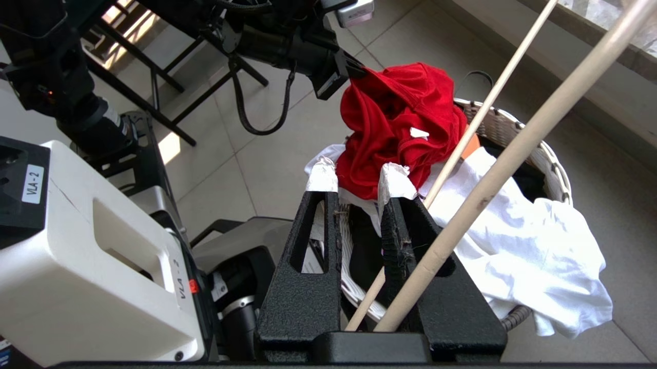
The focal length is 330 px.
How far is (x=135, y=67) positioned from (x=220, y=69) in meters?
0.662

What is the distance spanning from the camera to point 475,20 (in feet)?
2.856

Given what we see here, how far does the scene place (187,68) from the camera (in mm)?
1675

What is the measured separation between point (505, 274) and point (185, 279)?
46.3cm

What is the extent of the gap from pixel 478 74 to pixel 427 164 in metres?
0.560

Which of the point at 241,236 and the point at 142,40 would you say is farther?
the point at 142,40

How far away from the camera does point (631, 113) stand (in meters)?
0.575

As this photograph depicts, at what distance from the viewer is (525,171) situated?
1.600 feet

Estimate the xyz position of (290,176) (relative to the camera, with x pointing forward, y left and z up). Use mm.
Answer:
(1095, 128, 31)

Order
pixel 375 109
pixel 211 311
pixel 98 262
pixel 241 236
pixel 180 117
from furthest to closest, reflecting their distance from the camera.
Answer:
pixel 180 117
pixel 241 236
pixel 211 311
pixel 375 109
pixel 98 262

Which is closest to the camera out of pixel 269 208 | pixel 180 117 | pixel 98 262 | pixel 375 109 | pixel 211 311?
pixel 98 262

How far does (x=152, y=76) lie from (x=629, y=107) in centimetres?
155.0

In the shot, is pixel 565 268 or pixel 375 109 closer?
pixel 565 268

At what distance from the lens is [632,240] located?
62.4 cm

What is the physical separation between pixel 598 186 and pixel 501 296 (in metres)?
0.491

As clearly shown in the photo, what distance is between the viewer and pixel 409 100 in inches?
18.15

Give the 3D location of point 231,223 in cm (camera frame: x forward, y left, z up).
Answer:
(84.8, 24.9, -9.7)

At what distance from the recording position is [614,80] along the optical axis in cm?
55.7

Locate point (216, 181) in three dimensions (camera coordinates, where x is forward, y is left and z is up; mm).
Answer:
(1275, 433, 17)

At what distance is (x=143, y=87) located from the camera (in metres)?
1.695

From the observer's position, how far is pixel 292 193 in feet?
3.504

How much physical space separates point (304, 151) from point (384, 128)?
2.166ft
